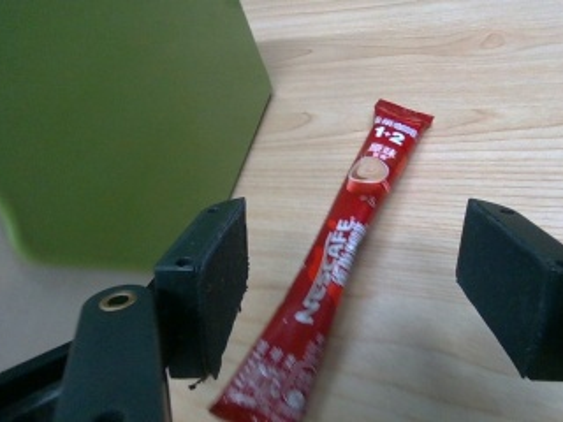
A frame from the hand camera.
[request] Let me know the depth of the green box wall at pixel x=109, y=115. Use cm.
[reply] That's 11.7 cm.
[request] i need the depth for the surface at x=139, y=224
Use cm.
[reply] Looks like 12.8 cm.
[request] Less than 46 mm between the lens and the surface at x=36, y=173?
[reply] No
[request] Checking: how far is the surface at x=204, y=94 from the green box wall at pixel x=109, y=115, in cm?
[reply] Best guess: 5.1 cm.
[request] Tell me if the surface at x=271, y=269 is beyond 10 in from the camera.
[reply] No
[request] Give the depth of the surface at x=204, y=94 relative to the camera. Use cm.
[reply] I'd estimate 15.9 cm.
